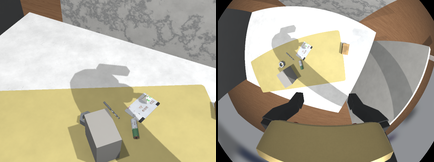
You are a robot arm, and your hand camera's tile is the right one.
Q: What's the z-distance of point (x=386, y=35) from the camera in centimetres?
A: 78.1
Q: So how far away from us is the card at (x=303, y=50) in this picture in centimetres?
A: 35.8
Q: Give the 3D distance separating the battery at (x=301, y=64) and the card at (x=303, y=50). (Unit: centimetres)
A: 7.5
